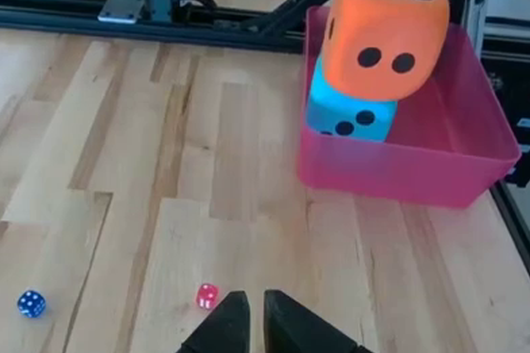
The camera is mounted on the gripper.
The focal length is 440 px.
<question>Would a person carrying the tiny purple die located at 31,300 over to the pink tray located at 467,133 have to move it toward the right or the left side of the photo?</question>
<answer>right</answer>
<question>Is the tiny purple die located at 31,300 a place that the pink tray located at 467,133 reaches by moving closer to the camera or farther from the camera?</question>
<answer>closer</answer>
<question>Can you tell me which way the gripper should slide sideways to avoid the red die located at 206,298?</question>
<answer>right</answer>
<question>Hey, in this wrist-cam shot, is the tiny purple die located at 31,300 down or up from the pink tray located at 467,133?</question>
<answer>down</answer>
